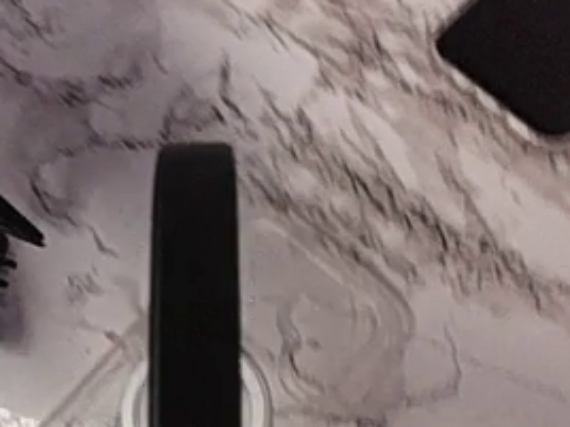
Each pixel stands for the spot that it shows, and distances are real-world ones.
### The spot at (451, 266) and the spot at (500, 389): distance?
4.8 cm.

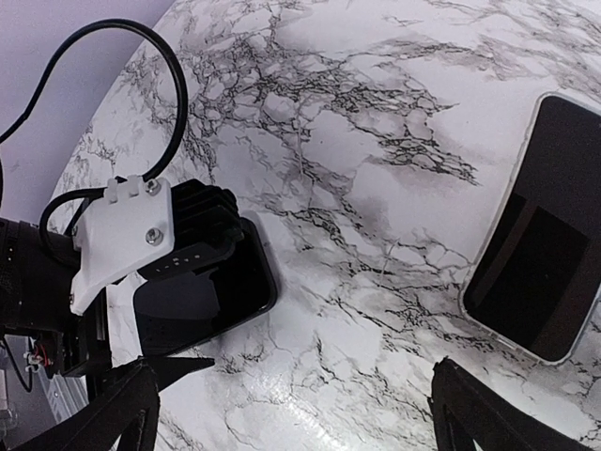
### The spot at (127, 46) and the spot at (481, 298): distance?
61.8 cm.

